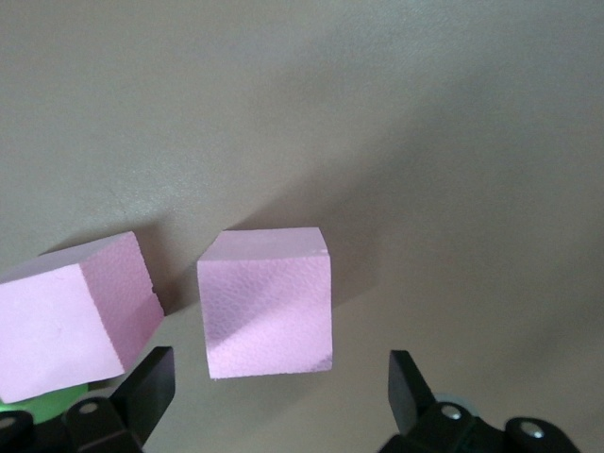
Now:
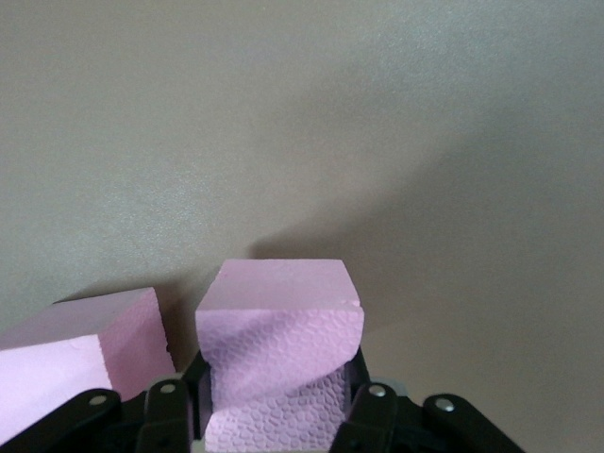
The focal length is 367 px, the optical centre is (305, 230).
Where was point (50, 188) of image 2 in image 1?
[22, 140]
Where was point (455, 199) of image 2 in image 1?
[414, 124]
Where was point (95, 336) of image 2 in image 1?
[77, 265]
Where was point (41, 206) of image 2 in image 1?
[15, 159]
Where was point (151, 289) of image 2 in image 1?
[131, 232]
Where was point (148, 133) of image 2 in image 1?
[112, 79]
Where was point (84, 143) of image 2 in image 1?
[50, 93]
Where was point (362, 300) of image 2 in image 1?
[334, 229]
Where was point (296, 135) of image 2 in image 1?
[257, 71]
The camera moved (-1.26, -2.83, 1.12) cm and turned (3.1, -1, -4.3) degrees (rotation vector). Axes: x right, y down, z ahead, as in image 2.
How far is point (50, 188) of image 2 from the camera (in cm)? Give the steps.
Same point in image 1: (22, 140)
Lens distortion: small
With the camera's turn undone = (22, 140) rotated by (-3.1, 1, 4.3) degrees = (42, 142)
Shift in y = 142 - 188 = -46 px
Pixels from centre = 142 - 230 = -88 px
Depth = (focal length · move down - pixels from centre · move ahead) / shift = (367 · (-2.83) - (-88) · 1.12) / (-46) = (-1038.61 - (-98.56)) / (-46) = -940.05 / (-46) = 20.4 cm
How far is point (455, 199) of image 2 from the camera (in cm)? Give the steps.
Same point in image 1: (414, 124)
Lens distortion: small
With the camera's turn undone = (414, 124) rotated by (-3.1, 1, 4.3) degrees = (426, 153)
Shift in y = 153 - 199 = -46 px
Pixels from centre = 153 - 230 = -77 px
Depth = (focal length · move down - pixels from centre · move ahead) / shift = (367 · (-2.83) - (-77) · 1.12) / (-46) = (-1038.61 - (-86.24)) / (-46) = -952.37 / (-46) = 20.7 cm
